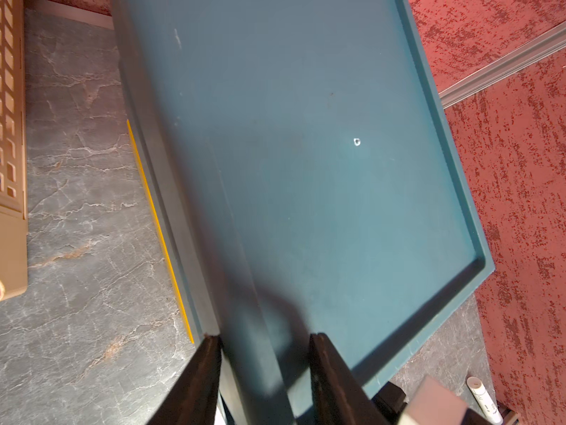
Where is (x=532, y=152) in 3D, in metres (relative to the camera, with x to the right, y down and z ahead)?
(0.532, -0.121, 0.551)

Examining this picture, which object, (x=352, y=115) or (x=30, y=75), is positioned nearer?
(x=352, y=115)

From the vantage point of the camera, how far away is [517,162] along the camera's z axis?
0.57 meters

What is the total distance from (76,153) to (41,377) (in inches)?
8.12

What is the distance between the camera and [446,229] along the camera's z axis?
0.16 metres

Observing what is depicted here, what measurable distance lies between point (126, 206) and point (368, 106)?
0.859 ft

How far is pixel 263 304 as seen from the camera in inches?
3.44

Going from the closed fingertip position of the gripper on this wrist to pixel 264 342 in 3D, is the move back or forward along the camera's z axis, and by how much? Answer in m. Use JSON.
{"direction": "back", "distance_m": 0.017}

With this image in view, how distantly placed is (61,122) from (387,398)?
0.40 meters

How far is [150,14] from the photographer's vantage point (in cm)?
8.1

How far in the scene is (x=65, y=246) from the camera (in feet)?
0.74

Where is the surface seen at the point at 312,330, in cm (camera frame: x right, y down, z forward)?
(1.1, 4.4, 9.7)

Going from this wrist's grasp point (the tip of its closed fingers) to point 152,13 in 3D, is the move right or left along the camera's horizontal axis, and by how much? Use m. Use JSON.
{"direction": "left", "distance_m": 0.040}

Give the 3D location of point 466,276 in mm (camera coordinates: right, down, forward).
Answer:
(115, 38, 160)

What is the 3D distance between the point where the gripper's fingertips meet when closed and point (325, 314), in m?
0.03

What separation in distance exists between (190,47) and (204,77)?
0.01 meters

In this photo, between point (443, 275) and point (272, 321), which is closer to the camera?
point (272, 321)

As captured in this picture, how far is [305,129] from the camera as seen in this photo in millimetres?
114

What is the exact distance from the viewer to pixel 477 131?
628 millimetres

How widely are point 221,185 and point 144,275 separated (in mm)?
232

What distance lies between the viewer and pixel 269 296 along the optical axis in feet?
0.29

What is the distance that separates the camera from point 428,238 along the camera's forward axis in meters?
0.15

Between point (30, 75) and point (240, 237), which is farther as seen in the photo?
point (30, 75)

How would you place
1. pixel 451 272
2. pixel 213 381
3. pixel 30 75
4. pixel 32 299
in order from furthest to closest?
pixel 30 75, pixel 32 299, pixel 451 272, pixel 213 381

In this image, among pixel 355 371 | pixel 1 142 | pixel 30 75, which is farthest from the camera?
pixel 30 75

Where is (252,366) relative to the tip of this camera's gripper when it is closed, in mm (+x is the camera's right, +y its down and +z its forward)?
(-3, -4, -20)

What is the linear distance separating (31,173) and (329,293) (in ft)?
1.00
